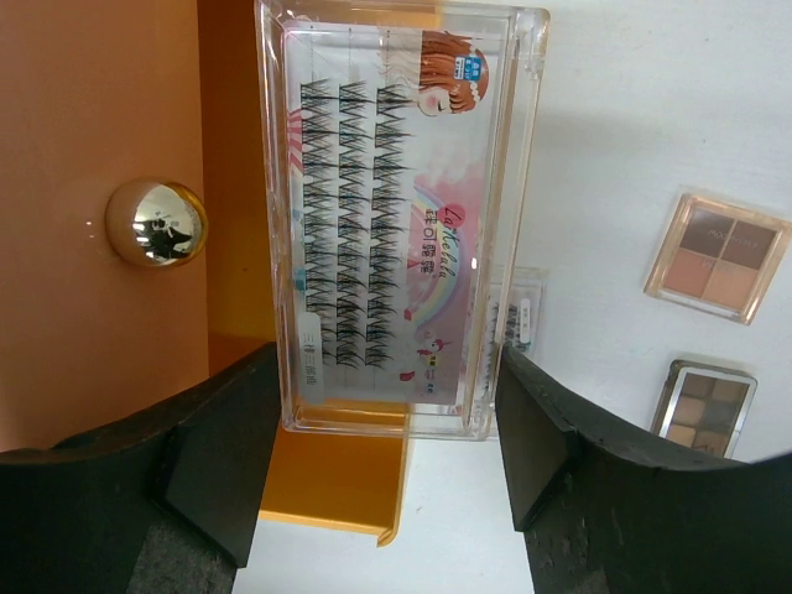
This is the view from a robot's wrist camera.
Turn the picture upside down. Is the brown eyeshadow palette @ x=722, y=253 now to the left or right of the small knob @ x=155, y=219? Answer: left
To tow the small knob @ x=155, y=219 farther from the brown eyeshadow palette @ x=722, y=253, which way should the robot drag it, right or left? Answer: left
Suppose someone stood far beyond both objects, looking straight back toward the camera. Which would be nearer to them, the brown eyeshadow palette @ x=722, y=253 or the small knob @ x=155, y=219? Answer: the brown eyeshadow palette
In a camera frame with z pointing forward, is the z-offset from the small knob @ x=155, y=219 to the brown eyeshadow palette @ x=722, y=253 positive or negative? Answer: positive
